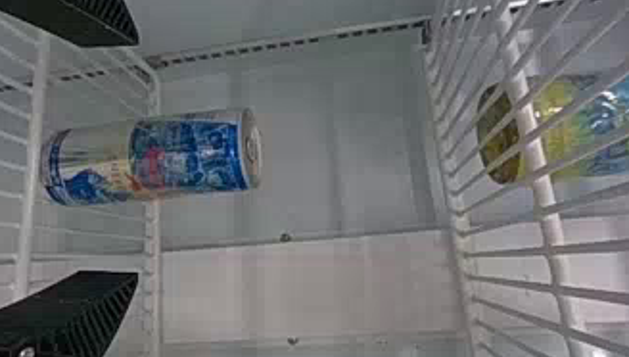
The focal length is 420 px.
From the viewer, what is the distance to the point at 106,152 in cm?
24.3

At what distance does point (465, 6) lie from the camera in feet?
0.904

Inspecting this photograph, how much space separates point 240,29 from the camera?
1.223 ft

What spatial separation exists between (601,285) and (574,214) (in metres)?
0.060

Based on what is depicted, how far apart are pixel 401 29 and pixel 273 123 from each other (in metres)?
0.156

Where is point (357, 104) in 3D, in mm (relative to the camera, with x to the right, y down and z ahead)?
(43, -76, 426)

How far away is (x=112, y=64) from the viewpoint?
0.376m

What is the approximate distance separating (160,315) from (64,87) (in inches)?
10.46

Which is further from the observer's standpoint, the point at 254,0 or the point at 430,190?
the point at 430,190

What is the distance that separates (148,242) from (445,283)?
0.896 feet

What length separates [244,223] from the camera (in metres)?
0.417

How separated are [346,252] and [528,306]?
15.2 cm

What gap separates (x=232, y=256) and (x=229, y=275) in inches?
0.70

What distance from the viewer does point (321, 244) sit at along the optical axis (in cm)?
38.6

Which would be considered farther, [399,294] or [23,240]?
[399,294]

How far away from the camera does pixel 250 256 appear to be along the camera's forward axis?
39.0 cm

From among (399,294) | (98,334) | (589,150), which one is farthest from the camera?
(399,294)

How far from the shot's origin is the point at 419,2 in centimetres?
36.0

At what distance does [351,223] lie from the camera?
40.7 cm

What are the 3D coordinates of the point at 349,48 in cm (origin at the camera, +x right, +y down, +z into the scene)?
(3.5, -13.1, 41.9)

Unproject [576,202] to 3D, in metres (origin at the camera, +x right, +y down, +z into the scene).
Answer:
(0.098, 0.009, 0.164)

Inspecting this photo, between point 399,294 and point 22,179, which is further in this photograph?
point 22,179

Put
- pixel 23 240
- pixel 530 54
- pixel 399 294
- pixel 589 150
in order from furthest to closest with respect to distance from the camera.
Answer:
pixel 399 294
pixel 23 240
pixel 530 54
pixel 589 150
